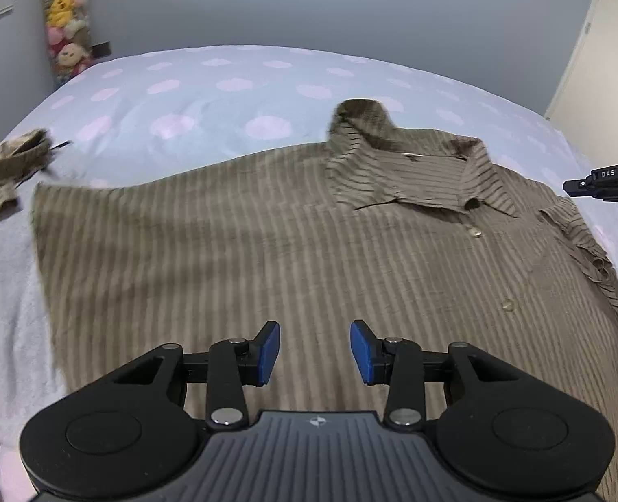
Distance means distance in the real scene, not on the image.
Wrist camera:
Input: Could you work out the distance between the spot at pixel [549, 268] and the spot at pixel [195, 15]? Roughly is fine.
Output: 150 cm
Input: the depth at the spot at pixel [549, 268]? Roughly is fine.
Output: 29 cm
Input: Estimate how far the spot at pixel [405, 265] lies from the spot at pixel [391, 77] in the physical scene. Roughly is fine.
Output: 55 cm
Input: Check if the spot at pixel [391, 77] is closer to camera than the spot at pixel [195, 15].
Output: yes
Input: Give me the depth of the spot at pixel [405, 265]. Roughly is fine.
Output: 25 cm
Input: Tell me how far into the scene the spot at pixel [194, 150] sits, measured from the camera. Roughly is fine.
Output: 32 cm
